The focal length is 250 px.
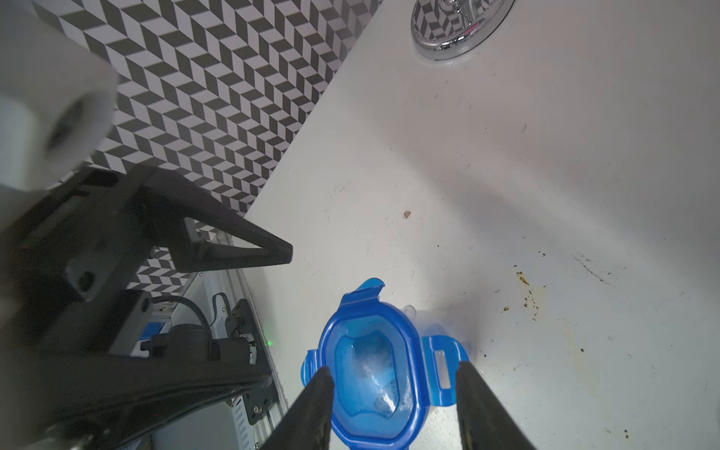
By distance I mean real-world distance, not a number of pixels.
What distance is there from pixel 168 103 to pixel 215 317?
1.233 ft

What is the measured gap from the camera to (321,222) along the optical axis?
42.2 cm

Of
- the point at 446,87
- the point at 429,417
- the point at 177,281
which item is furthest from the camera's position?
the point at 177,281

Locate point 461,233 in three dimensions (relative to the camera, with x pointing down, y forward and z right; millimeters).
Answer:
(-2, 293, 95)

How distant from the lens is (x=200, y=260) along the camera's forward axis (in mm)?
166

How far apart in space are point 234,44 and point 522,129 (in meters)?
0.461

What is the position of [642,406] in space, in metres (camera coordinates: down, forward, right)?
(0.121, 0.189, 0.199)

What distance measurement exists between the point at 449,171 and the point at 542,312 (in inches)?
6.94

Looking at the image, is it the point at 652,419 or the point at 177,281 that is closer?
the point at 652,419

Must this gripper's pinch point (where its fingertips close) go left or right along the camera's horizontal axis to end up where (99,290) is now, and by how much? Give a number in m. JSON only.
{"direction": "left", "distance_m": 0.139}

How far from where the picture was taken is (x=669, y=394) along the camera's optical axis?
0.184 meters

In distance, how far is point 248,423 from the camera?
0.413 m

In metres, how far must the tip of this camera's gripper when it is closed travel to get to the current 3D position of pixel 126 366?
0.100

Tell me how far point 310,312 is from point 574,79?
0.430 metres

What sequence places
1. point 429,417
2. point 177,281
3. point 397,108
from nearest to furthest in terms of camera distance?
point 429,417
point 397,108
point 177,281

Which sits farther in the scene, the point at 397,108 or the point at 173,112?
the point at 173,112

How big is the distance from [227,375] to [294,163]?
1.436ft

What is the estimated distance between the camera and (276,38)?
0.438 meters

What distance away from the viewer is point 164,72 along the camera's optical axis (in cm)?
39.1

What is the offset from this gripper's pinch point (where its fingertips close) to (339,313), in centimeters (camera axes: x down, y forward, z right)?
(0.2, 8.5, -2.9)

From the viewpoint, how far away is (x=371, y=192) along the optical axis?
0.379 m

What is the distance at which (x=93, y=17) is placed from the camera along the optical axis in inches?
12.75

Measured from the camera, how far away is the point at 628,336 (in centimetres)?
20.2

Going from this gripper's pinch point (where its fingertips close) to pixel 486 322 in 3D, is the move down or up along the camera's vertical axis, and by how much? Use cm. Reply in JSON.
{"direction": "down", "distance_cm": 3.2}

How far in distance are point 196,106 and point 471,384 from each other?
1.852 feet

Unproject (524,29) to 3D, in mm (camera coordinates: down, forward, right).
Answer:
(-240, 311, 178)

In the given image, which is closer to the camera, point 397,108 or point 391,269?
point 391,269
